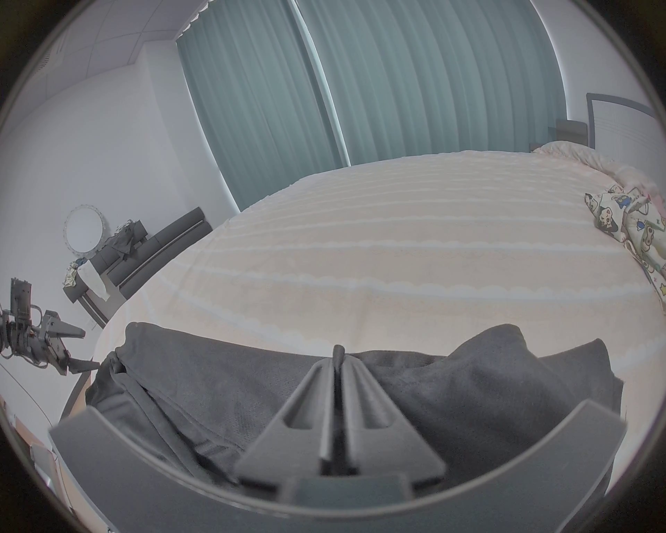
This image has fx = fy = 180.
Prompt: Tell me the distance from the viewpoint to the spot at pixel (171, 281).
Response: Looks like 38 cm.

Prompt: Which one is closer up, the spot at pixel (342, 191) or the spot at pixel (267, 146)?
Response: Going with the spot at pixel (342, 191).

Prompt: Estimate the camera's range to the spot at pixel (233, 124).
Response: 139 cm, roughly.

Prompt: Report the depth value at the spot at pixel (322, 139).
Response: I'd estimate 130 cm.

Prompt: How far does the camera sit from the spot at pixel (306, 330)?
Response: The spot at pixel (306, 330) sits about 15 cm away.

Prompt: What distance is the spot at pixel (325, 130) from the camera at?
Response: The depth is 125 cm.

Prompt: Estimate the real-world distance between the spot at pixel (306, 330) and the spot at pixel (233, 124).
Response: My estimate is 218 cm.

